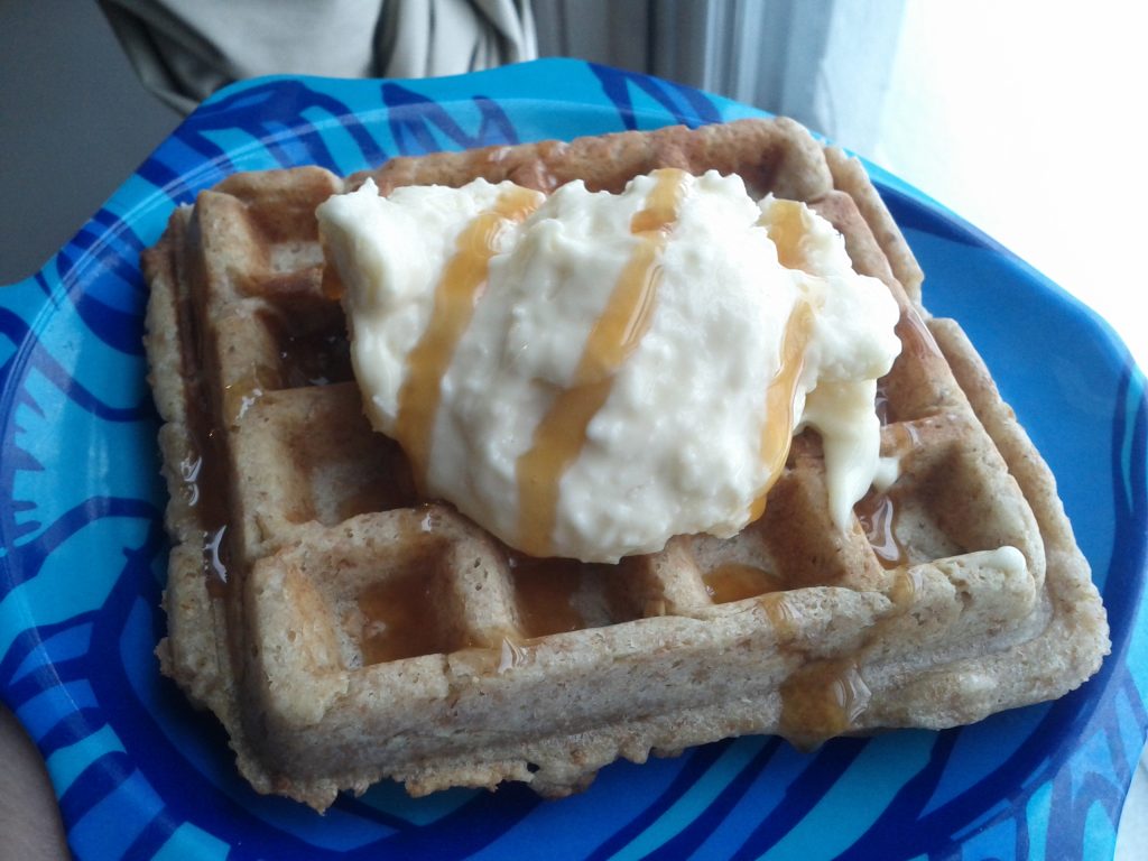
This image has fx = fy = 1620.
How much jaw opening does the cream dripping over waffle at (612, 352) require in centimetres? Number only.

6

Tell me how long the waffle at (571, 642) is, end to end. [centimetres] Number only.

12

